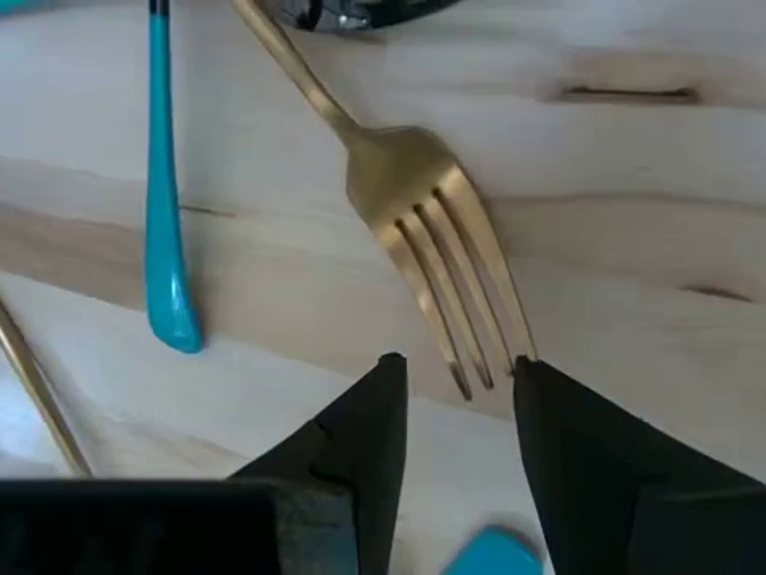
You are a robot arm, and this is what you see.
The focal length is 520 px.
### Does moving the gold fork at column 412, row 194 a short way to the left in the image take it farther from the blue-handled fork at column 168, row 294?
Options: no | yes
no

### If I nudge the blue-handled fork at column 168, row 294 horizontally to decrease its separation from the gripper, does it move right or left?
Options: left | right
right

